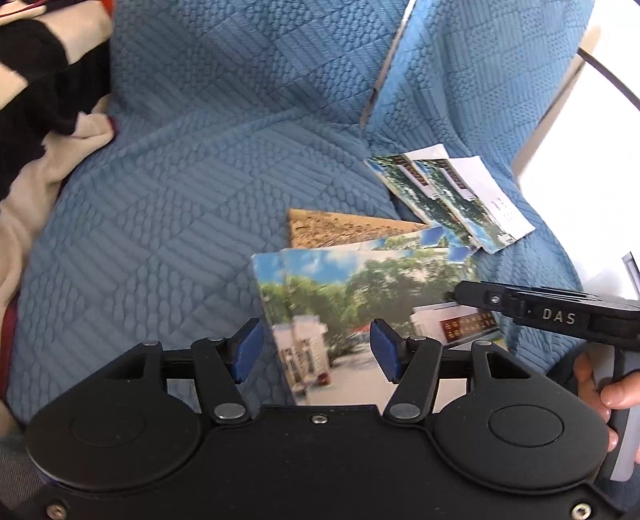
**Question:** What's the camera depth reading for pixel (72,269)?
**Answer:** 0.178 m

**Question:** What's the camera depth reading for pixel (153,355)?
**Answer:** 0.080 m

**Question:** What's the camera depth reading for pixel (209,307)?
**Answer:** 0.204 m

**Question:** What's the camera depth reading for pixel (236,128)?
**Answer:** 0.327 m

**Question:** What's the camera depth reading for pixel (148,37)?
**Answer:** 0.245 m

